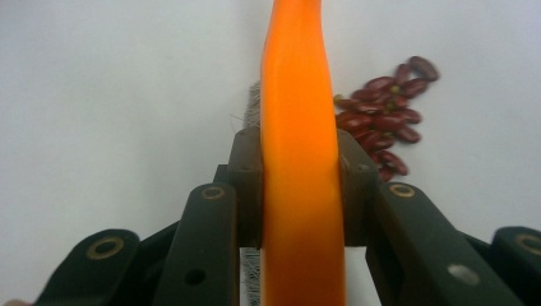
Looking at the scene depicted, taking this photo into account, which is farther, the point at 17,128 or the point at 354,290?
the point at 17,128

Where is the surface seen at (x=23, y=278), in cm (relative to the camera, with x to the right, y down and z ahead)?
(-13.1, 6.7, 14.7)

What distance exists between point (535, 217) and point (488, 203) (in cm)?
1.9

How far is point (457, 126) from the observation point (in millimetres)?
137

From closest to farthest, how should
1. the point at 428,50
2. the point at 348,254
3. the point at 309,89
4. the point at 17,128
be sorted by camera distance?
1. the point at 309,89
2. the point at 348,254
3. the point at 428,50
4. the point at 17,128

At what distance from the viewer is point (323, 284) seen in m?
0.07

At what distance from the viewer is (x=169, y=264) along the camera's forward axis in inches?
1.95

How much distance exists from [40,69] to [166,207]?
128 millimetres

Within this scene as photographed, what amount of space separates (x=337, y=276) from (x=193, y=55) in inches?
5.68

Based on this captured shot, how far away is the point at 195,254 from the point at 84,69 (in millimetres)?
174

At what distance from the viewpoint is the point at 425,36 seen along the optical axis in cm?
15.0

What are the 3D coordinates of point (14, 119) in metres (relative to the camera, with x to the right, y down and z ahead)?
(-0.158, -0.021, 0.171)

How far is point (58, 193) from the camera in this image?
6.14 inches

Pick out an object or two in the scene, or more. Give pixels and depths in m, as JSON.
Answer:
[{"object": "beans", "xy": [383, 117], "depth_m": 0.141}]

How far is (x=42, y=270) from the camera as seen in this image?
0.15 m

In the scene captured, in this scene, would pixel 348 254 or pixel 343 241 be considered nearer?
pixel 343 241

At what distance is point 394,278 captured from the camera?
0.201 feet

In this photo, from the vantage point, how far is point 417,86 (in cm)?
14.2
